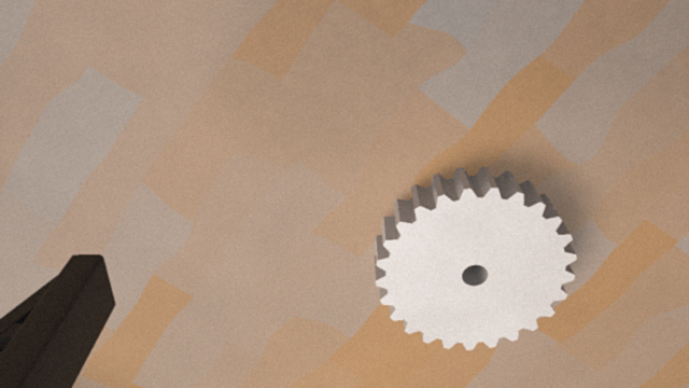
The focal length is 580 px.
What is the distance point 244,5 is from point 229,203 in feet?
0.161

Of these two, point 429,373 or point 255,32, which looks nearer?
point 255,32

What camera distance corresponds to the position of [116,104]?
0.440 feet

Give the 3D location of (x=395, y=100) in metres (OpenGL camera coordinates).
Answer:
(0.012, 0.021, -0.133)

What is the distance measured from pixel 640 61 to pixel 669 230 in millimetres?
47

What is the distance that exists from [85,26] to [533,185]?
4.30 inches

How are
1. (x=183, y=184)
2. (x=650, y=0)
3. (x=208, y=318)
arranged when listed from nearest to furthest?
1. (x=650, y=0)
2. (x=183, y=184)
3. (x=208, y=318)

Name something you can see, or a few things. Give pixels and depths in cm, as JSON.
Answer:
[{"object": "gear", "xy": [463, 238], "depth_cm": 13.7}]

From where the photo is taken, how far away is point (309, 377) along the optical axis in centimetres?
17.5

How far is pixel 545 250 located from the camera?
138mm

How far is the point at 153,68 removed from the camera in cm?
13.0

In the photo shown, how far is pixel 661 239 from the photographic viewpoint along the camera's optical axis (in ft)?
0.489

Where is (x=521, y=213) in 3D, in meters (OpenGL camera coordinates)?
(0.041, -0.005, -0.133)

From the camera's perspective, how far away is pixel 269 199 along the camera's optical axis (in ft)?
0.478

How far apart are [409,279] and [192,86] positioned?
0.070 metres

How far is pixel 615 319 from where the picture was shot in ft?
0.531

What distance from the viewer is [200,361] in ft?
0.566
